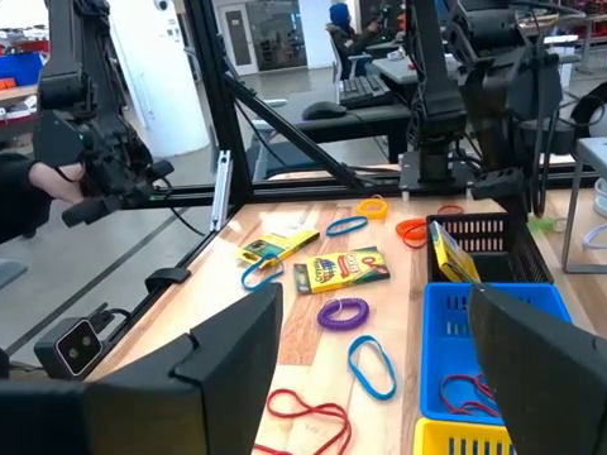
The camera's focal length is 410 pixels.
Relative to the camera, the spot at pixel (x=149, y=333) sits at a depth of 48 cm.
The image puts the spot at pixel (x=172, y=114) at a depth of 403 cm.
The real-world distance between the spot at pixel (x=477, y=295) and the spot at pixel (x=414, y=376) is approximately 29 cm.
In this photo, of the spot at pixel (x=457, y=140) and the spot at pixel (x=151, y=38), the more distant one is the spot at pixel (x=151, y=38).
